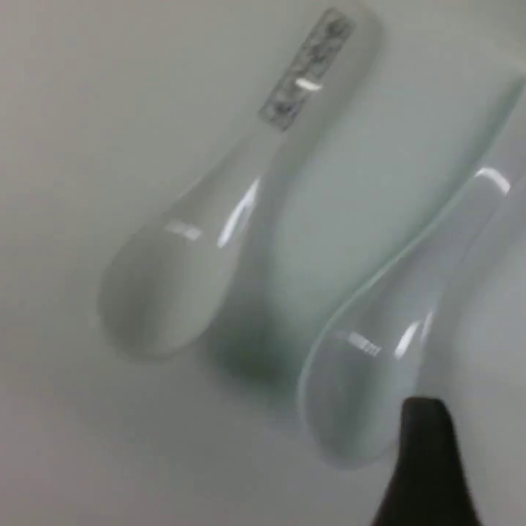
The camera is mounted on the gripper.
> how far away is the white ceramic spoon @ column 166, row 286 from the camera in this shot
0.230 meters.
